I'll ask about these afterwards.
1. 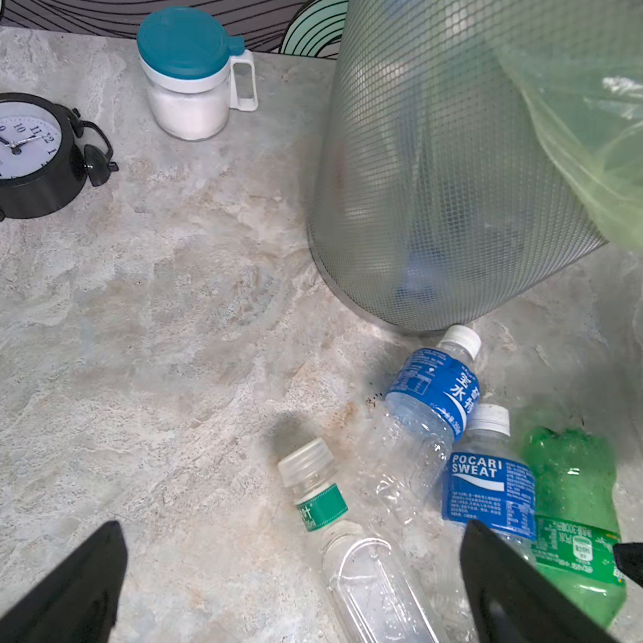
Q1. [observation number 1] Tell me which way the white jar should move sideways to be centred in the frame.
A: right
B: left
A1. A: right

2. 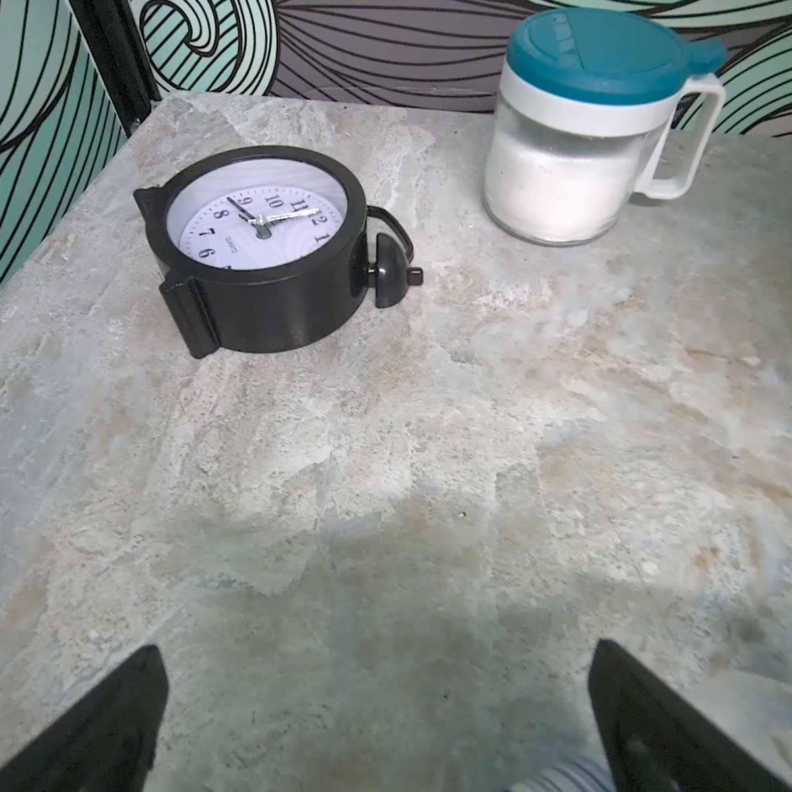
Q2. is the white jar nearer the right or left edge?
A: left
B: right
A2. B: right

